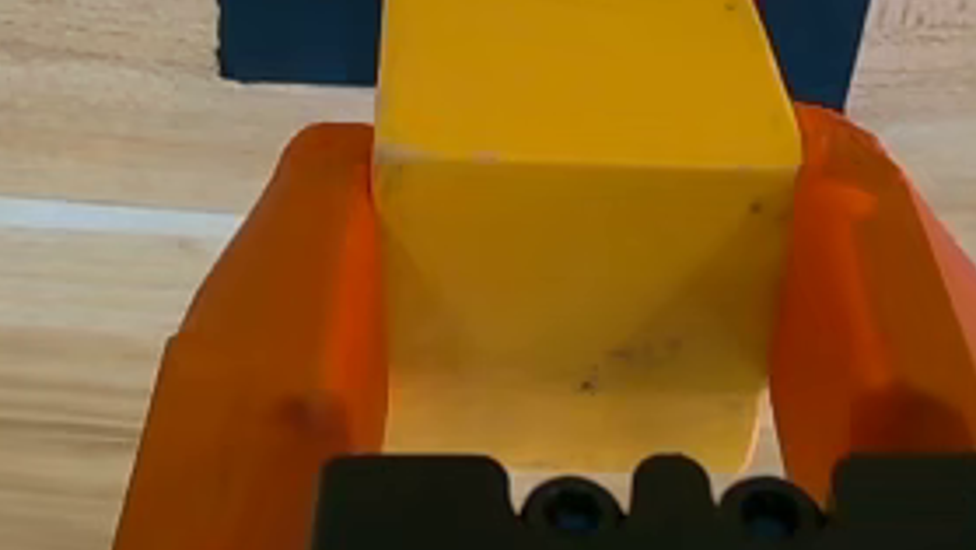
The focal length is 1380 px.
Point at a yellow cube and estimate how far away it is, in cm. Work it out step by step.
Location: (589, 138)
Opposite edges: (376, 203), (784, 224)
Size in pixels = √((784 − 376)² + (224 − 203)²) = 409 px
Physical size ≈ 3.7 cm
Distance = focal length × physical size ÷ size in pixels = 1380 × 3.7 ÷ 409 = 12.5 cm
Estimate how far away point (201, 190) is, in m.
0.233
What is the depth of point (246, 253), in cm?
11.6
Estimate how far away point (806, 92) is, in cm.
22.2
